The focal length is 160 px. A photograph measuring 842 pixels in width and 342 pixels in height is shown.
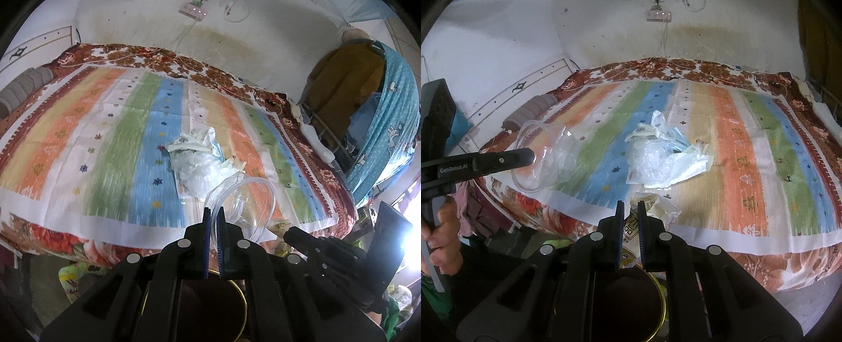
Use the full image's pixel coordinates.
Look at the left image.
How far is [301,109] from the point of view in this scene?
4.040ft

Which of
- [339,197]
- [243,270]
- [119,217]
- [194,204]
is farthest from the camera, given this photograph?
[339,197]

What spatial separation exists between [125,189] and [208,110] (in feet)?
1.709

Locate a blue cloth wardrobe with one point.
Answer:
(389, 126)

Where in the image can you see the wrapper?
(280, 226)

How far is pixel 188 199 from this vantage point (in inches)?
14.44

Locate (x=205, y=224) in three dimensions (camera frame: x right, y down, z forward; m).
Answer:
(-0.005, 0.031, 0.097)

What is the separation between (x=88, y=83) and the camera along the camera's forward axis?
1.556 ft

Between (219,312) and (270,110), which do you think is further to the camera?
(270,110)

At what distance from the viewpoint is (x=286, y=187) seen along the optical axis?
22.83 inches

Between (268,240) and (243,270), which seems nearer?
(243,270)

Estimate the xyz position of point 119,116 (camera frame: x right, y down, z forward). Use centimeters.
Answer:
(-30.9, -19.0, 44.1)

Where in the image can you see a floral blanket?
(66, 239)

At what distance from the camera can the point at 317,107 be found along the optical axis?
1127 millimetres

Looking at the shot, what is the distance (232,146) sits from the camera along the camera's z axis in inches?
22.97

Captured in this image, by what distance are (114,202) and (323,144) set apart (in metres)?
1.375

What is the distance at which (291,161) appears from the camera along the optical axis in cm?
74.1

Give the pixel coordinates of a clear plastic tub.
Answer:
[244,196]

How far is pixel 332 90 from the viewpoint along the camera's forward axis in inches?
36.54

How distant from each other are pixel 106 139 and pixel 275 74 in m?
1.344

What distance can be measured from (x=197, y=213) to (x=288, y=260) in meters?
0.299
